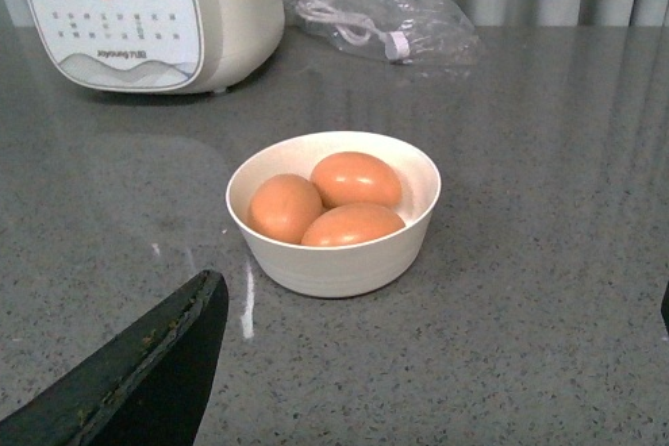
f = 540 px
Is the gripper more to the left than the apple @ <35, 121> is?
Not in view

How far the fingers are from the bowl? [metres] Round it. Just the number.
0.16

